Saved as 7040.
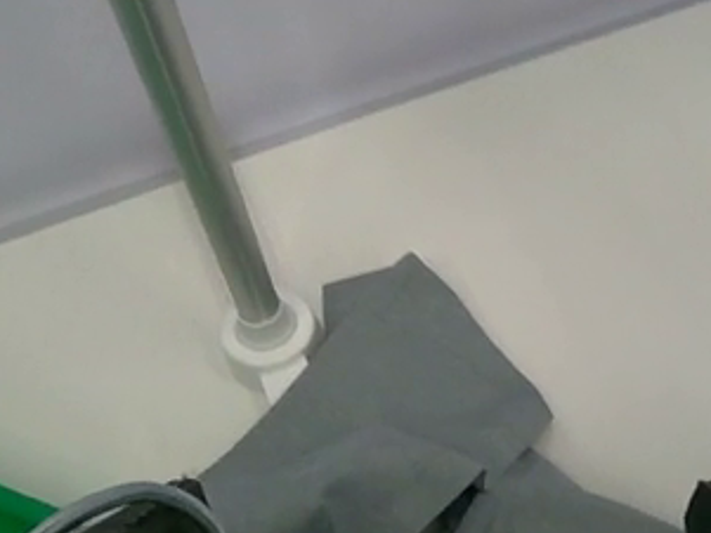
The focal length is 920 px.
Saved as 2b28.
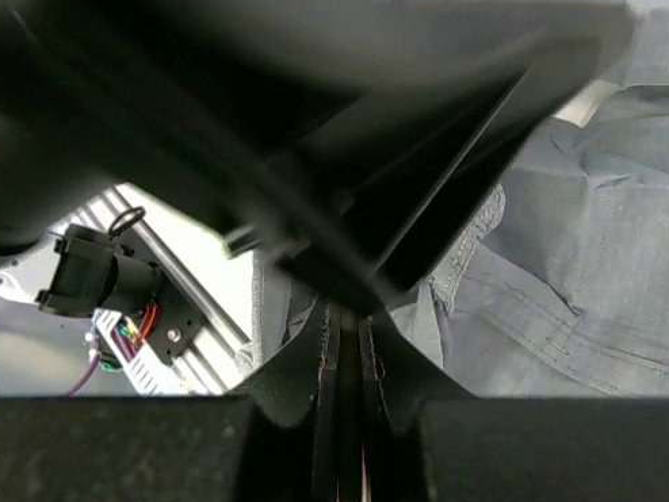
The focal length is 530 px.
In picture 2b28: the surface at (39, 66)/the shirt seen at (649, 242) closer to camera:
The surface at (39, 66)
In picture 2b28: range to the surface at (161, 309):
60.5 cm
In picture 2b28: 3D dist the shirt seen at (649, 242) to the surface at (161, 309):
48.7 cm
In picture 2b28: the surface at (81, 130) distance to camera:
7.5 cm
